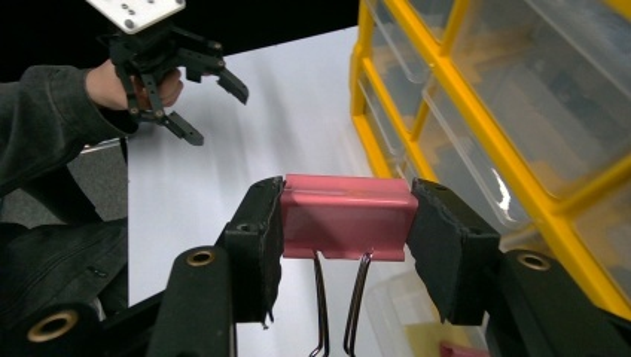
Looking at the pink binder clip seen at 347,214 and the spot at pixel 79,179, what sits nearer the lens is the pink binder clip seen at 347,214.
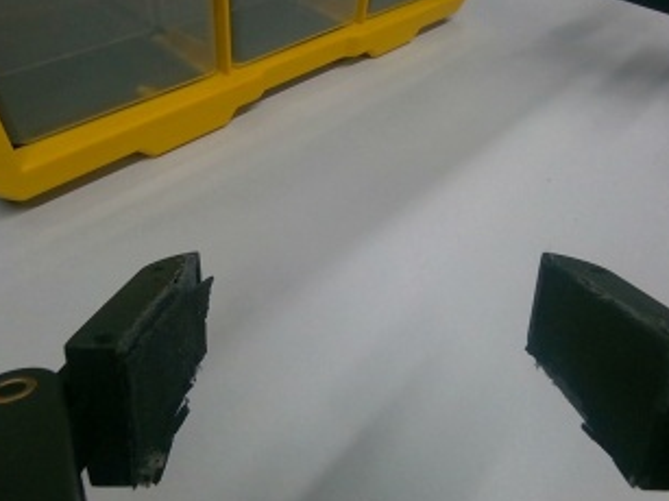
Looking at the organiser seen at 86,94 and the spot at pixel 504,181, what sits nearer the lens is the organiser seen at 86,94.
